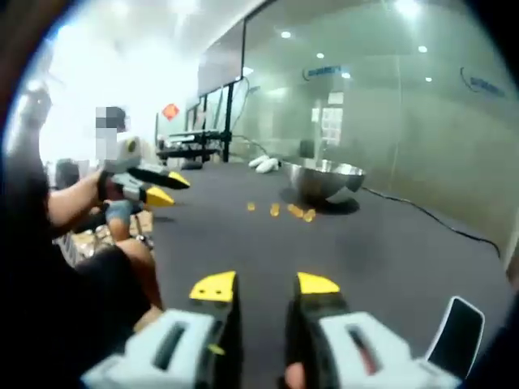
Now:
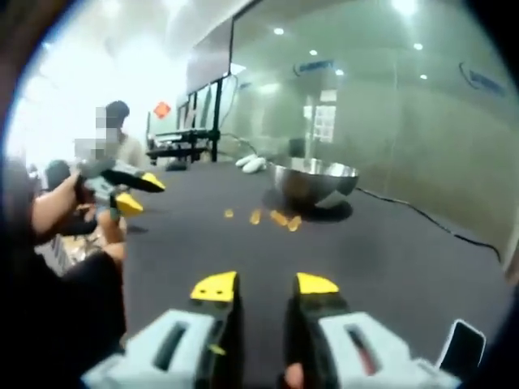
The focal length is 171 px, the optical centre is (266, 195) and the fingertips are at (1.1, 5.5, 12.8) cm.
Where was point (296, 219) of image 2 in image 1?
[310, 212]
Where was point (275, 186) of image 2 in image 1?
[291, 182]
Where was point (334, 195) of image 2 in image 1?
[343, 191]
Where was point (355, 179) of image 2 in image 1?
[362, 178]
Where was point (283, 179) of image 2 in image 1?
[298, 176]
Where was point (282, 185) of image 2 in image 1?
[298, 182]
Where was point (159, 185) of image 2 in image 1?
[184, 183]
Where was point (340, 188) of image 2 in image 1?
[348, 185]
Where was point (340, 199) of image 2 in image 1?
[349, 196]
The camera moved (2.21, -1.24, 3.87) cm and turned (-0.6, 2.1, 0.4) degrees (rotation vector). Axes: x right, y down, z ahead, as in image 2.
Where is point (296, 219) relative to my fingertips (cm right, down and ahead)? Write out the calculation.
Same point in image 1: (310, 212)
Lens distortion: small
Corrected for the turn = (310, 212) rotated by (0.6, -2.1, -0.4) degrees = (303, 210)
Shift in y = 210 − 219 = -9 px, too small to triangulate
Depth by eye ≈ 28.7 cm
Right of the camera = (x − centre x) × depth ÷ focal length = (296 − 266) × 28.7 ÷ 171 = 5.0 cm
Down from the camera = (y − centre y) × depth ÷ focal length = (219 − 195) × 28.7 ÷ 171 = 4.0 cm
Offset = (right, down, depth) − fingertips = (5.0, 4.0, 28.7) − (1.1, 5.5, 12.8) = (3.9, -1.5, 15.9) cm
If I closed now, would that point be between the fingertips? no
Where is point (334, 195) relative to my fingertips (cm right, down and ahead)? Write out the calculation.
Same point in image 1: (343, 191)
Lens distortion: small
Corrected for the turn = (343, 191) rotated by (0.6, -2.1, -0.4) degrees = (336, 189)
Shift in y = 189 − 195 = -6 px, too small to triangulate
Depth by eye ≈ 27.2 cm
Right of the camera ≈ 11.4 cm
Down from the camera ≈ 0.0 cm
Offset = (right, down, depth) − fingertips = (11.4, 0.0, 27.2) − (1.1, 5.5, 12.8) = (10.3, -5.5, 14.4) cm
If I closed now, would that point be between the fingertips? no
